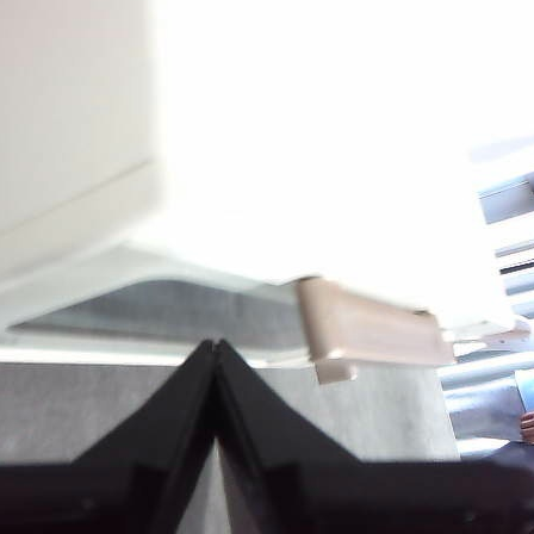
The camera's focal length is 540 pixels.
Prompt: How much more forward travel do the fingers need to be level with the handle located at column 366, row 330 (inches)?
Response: Around 2.6 in.

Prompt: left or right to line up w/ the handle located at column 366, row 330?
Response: Right.

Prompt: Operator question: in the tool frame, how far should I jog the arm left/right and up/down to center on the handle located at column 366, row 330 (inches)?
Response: 2.1 in to the right; 0.9 in down.

